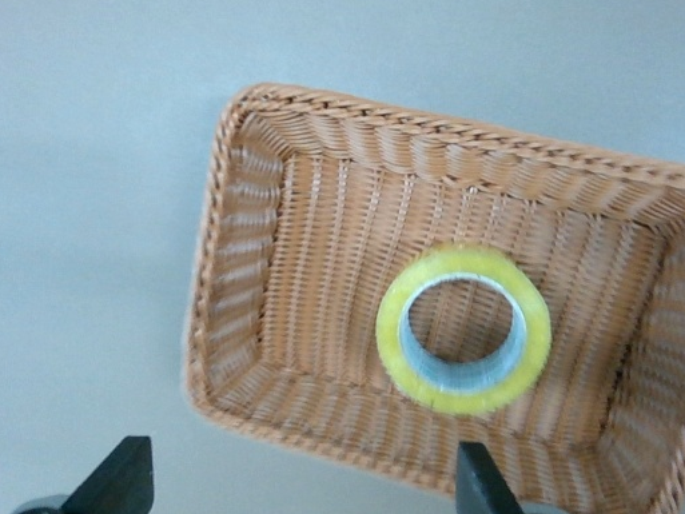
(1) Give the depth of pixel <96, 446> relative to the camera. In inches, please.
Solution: 18.5 in from the camera.
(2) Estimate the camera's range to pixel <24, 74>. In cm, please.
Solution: Depth: 42.6 cm.
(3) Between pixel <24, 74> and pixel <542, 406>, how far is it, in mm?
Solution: Estimated: 491 mm.
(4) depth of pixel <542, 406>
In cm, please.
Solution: 38.6 cm or so.
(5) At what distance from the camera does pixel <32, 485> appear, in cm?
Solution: Estimated at 49.1 cm.
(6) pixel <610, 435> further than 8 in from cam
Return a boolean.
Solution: True
